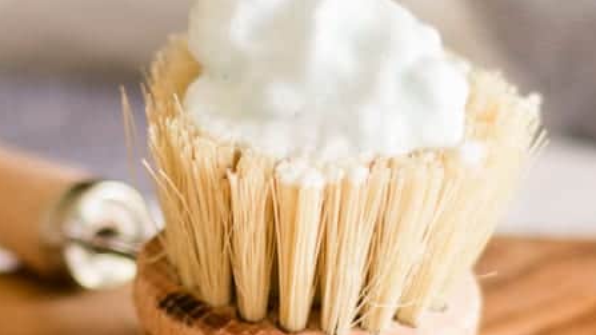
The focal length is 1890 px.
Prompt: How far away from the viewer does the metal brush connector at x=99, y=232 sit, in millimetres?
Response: 325

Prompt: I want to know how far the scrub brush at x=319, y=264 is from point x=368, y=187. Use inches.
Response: 0.7

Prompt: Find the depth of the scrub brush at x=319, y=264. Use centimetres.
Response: 27.3

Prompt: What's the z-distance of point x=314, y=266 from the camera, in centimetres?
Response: 27.0

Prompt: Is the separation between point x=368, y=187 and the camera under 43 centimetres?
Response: yep

